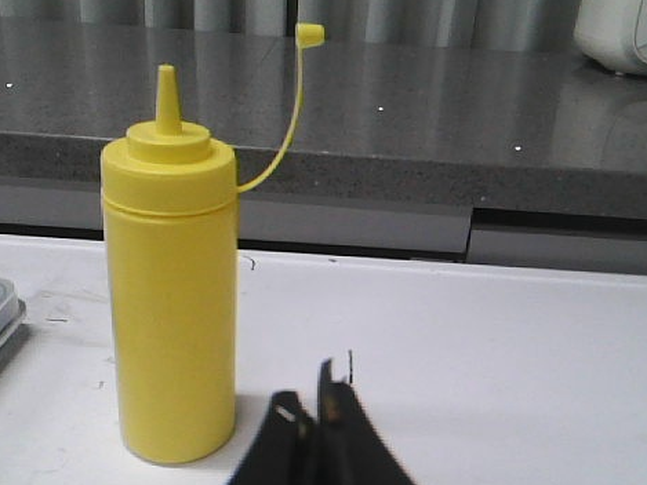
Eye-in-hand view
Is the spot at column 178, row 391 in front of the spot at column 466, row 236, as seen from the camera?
yes

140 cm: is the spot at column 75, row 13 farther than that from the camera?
no

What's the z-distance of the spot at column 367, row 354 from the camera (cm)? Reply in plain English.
The spot at column 367, row 354 is at a depth of 46.5 cm.

